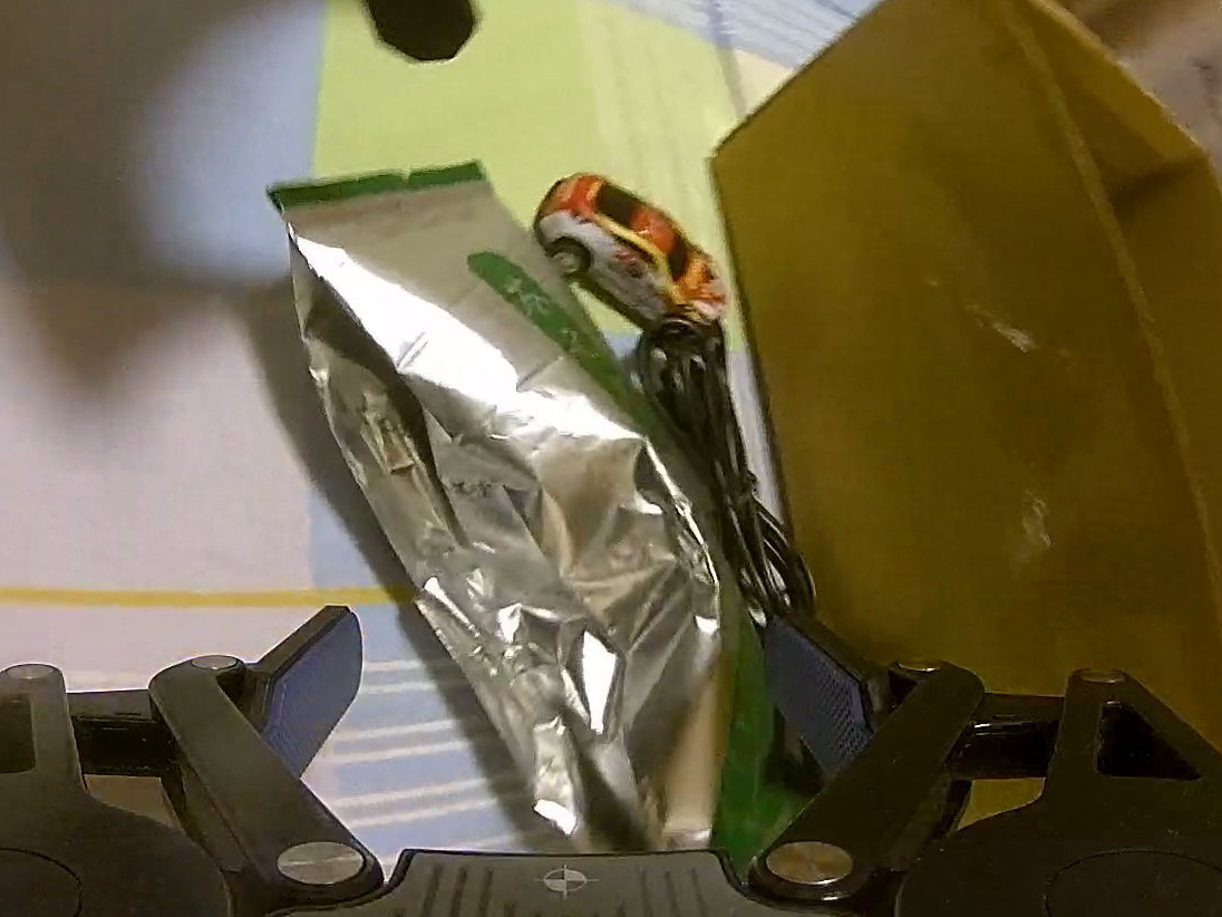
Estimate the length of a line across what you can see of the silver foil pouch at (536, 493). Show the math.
Actual size ≈ 5.2 cm
Endpoints: (402, 560), (654, 436)
Size in pixels = √((654 − 402)² + (560 − 436)²) = 281 px
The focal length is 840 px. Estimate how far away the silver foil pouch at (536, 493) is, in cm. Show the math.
Depth = focal length × actual size ÷ size in pixels = 840 × 5.2 ÷ 281 = 15.5 cm
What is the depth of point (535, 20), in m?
0.253
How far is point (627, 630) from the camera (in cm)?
15.2
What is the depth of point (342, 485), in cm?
17.1
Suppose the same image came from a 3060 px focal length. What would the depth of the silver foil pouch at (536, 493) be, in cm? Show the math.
Depth = focal length × actual size ÷ size in pixels = 3060 × 5.2 ÷ 281 = 56.6 cm
